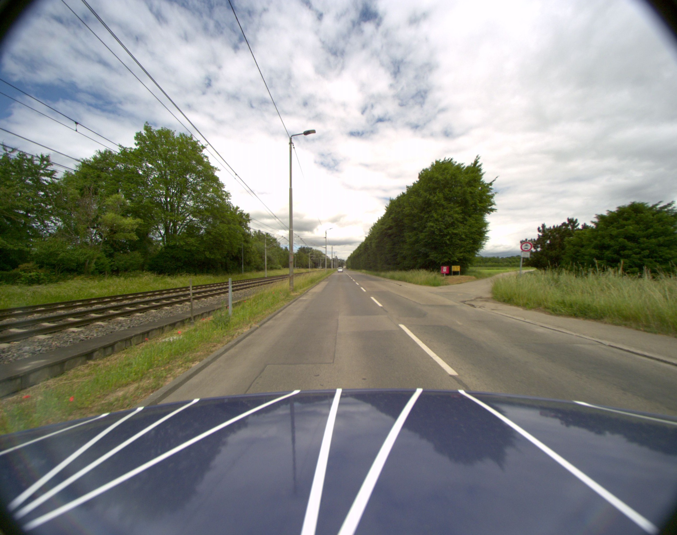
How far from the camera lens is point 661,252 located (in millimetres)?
11306

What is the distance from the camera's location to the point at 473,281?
20341 millimetres

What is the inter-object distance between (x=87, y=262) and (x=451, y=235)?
104 feet

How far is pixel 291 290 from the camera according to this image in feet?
42.5

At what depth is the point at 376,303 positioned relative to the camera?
10.3 meters

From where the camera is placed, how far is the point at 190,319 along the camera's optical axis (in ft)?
26.2

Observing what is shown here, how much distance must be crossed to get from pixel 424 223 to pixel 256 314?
2119 centimetres

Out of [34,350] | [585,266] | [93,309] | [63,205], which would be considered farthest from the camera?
[63,205]

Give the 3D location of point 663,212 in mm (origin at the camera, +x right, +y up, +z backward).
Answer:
(15845, 2825, -11646)

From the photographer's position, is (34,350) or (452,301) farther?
(452,301)

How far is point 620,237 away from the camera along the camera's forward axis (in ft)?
40.1

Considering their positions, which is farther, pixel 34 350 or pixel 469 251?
pixel 469 251

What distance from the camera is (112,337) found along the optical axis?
634 cm

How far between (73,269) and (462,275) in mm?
35728

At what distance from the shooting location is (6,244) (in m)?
16.5

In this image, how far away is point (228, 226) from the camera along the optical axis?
3352 cm

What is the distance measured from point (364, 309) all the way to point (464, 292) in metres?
9.22

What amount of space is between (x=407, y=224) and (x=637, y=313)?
23.4 metres

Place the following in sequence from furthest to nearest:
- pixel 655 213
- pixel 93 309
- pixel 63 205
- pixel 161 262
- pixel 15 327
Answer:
1. pixel 161 262
2. pixel 63 205
3. pixel 655 213
4. pixel 93 309
5. pixel 15 327

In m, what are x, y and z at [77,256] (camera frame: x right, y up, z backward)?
(-20.15, 1.03, -18.23)

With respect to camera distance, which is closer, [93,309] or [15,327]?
[15,327]

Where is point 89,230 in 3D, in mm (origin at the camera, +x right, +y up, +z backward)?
(-20711, 3275, -19646)

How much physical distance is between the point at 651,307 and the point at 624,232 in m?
9.55
